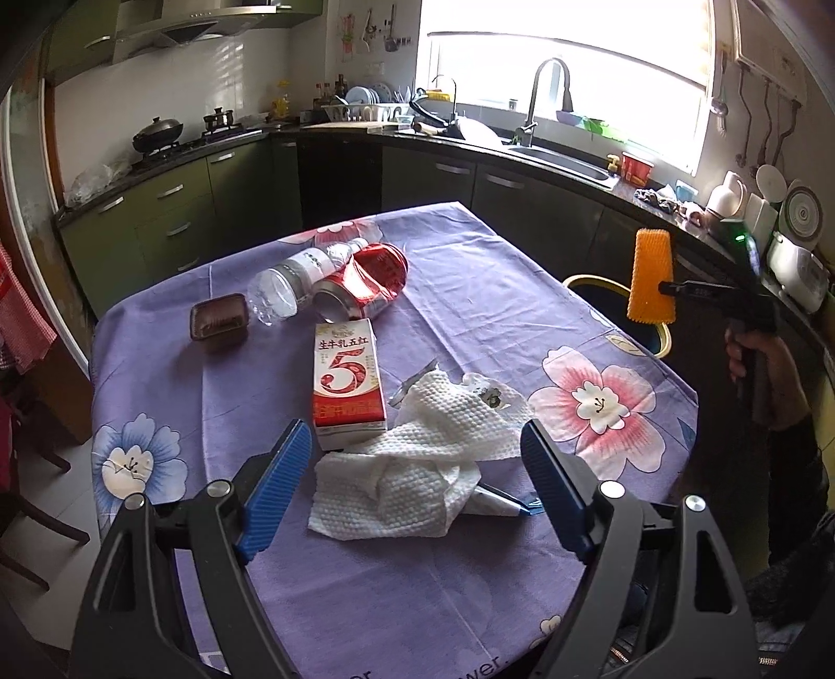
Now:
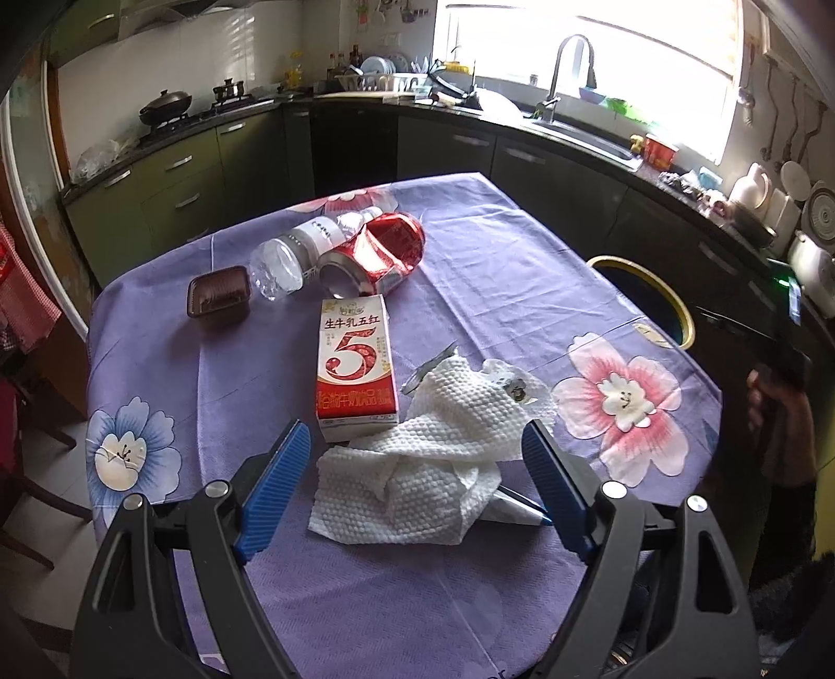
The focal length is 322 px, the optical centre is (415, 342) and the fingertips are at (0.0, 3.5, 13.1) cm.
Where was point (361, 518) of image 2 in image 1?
[356, 516]
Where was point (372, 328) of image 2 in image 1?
[361, 348]
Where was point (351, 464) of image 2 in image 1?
[346, 467]
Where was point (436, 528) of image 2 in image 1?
[424, 522]
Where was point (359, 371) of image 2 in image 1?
[351, 385]
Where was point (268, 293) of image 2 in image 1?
[265, 319]
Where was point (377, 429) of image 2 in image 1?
[367, 436]
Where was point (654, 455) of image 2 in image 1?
[630, 454]
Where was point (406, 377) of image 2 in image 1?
[393, 391]
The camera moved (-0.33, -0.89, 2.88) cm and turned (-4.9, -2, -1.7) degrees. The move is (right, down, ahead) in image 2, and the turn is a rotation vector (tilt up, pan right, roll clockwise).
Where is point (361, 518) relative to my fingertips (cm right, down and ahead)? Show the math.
In image 1: (356, 516)
Lens distortion: large, but it mostly cancels out here
Corrected for the turn = (356, 516) rotated by (4.9, 2, 1.7) degrees = (365, 479)
Shift in y = 479 - 518 = -39 px
Pixels from centre = 479 - 342 = 137 px
Depth = (focal length × move down - pixels from centre × move ahead) / shift = (322 × (-0.89) - 137 × 2.88) / (-39) = (-286.58 - 394.56) / (-39) = -681.14 / (-39) = 17.5 cm
Right of the camera ≈ -3.3 cm
Down from the camera ≈ 10.9 cm
From the fingertips = (right, down, depth) - fingertips = (-3.3, 10.9, 17.5) - (0.0, 3.5, 13.1) = (-3.3, 7.4, 4.4) cm
Between the fingers? no
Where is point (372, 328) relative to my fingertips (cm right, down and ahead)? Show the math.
In image 1: (361, 348)
Lens distortion: small
Corrected for the turn = (361, 348) rotated by (4.9, 2, 1.7) degrees = (373, 319)
Shift in y = 319 - 328 = -9 px, too small to triangulate
Estimated depth ≈ 24.5 cm
Right of the camera = (x - centre x) × depth / focal length = (372 - 415) × 24.5 / 322 = -3.3 cm
Down from the camera = (y - centre y) × depth / focal length = (328 - 342) × 24.5 / 322 = -1.1 cm
From the fingertips = (right, down, depth) - fingertips = (-3.3, -1.1, 24.5) - (0.0, 3.5, 13.1) = (-3.3, -4.6, 11.4) cm
Between the fingers? no
